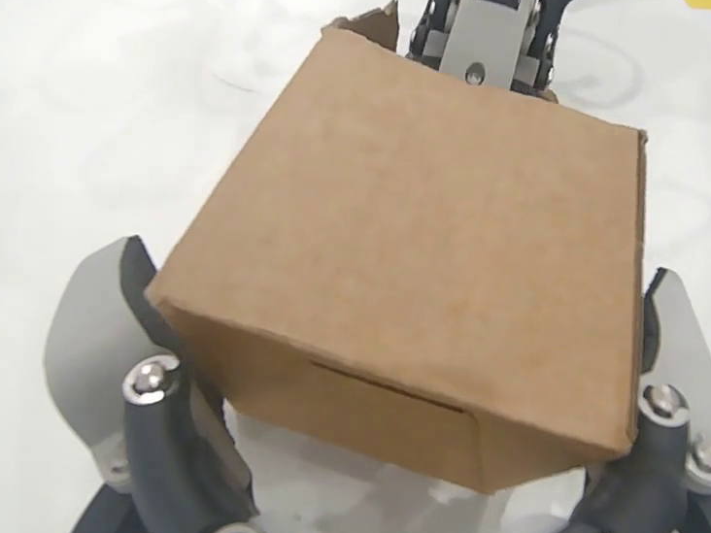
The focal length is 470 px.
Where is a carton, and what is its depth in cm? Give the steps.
Position in the image: (423, 256)
Opposite edges: (211, 193), (638, 340)
Apparent span = √((638 − 211)² + (340 − 193)²) = 452 px
Real span ≈ 8.1 cm
Depth = focal length × real span ÷ apparent span = 470 × 8.1 ÷ 452 = 8.4 cm
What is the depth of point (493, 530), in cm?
13.2
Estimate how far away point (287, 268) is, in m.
0.078
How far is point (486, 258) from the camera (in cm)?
8.4
